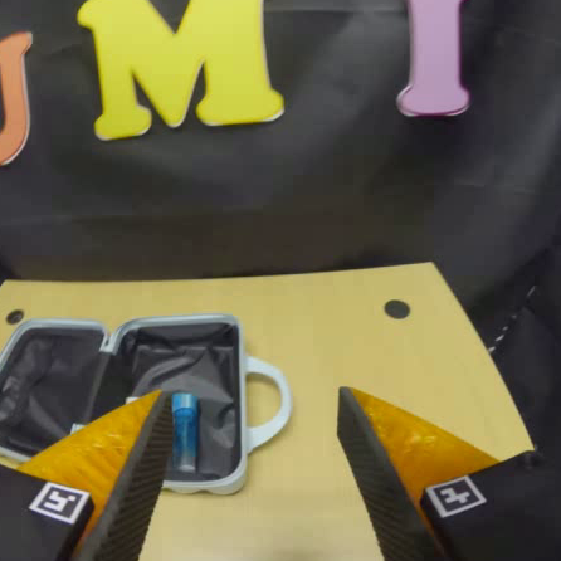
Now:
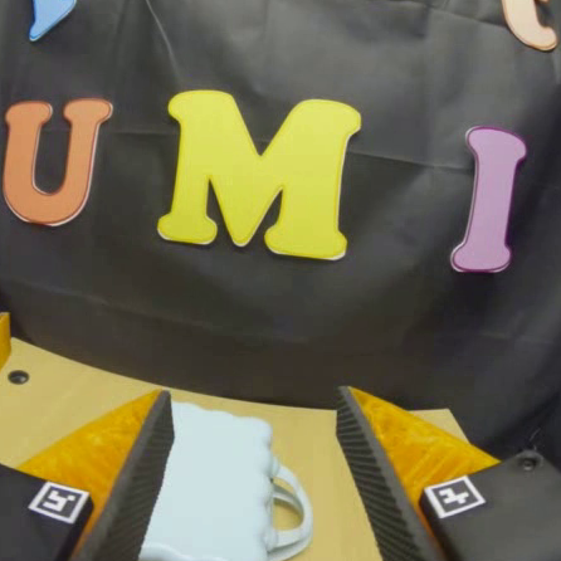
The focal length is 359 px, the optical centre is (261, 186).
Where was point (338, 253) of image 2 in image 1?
[277, 112]
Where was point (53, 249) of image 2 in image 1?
[14, 185]
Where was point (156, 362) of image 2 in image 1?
[131, 259]
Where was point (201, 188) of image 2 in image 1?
[126, 80]
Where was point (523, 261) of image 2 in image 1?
[487, 106]
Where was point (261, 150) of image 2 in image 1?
[174, 28]
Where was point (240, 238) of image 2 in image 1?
[174, 118]
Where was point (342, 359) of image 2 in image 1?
[307, 219]
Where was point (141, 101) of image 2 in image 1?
[55, 21]
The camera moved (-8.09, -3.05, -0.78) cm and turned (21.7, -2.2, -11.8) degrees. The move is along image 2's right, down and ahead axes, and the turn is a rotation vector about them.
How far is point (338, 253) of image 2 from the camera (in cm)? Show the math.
In image 1: (277, 112)
Lens distortion: too large to triangulate
Depth by eye ≈ 63.1 cm
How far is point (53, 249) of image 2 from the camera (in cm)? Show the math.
In image 1: (14, 185)
Lens distortion: too large to triangulate
Depth by eye ≈ 68.8 cm
